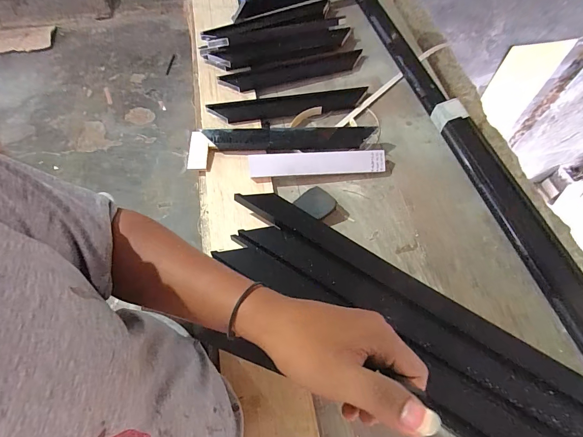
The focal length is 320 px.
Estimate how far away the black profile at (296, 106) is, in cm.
73.4
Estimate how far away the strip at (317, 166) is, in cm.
64.8
